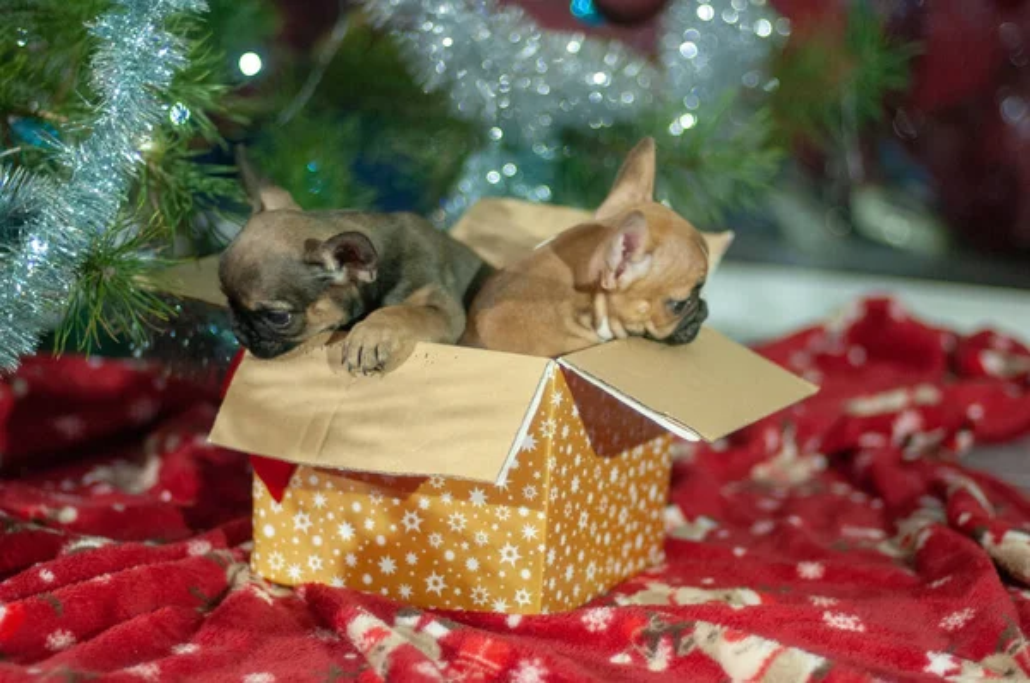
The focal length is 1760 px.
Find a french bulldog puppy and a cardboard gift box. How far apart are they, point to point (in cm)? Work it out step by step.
French bulldog puppy: pixel (345, 280), depth ≈ 127.1 cm
Cardboard gift box: pixel (481, 452), depth ≈ 117.6 cm
Offset in the image plane ≈ 15.5 cm
Depth offset = 127.1 − 117.6 = 9.5 cm
Straight-line distance = √(offset in the image plane² + depth offset²) = √(15.5² + 9.5²) = 18.2 cm
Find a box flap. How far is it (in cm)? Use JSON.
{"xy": [383, 411], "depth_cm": 121.2}
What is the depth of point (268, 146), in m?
1.677
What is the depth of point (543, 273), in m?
1.367
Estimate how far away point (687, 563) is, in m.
1.421
